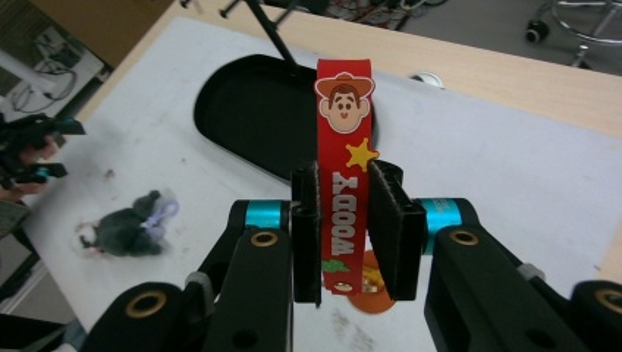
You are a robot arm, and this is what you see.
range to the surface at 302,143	41.7 cm
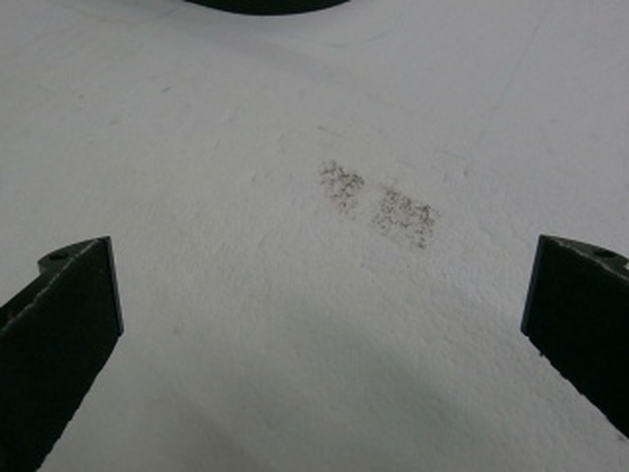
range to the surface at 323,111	20.2 cm
